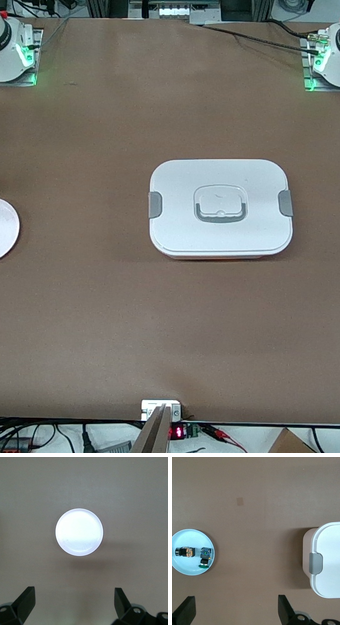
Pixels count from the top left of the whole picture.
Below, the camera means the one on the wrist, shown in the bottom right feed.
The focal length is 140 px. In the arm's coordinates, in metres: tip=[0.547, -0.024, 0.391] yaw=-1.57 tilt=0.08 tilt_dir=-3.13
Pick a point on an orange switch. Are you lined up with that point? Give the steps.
Orange switch: at (185, 551)
Going straight down, the gripper lands at: (243, 544)
Offset right in the picture ≈ -0.221 m
Offset up in the picture ≈ -0.020 m
Picture right, in the arm's axes = (cos(yaw), sin(yaw)) = (cos(-1.57), sin(-1.57)) = (0.001, -1.000)
Picture up, in the arm's axes = (-sin(yaw), cos(yaw)) = (1.000, 0.001)
Move = offset right · picture right + offset up · picture up = -0.221 · (0.001, -1.000) + (-0.020) · (1.000, 0.001) = (-0.020, 0.221) m
Target = tip + move = (0.547, -0.024) + (-0.020, 0.221) = (0.527, 0.197) m
Distance to move = √((-0.020)² + 0.221²) = 0.222 m
Lined up (within 0.02 m)? 0.222 ≥ 0.02, so no
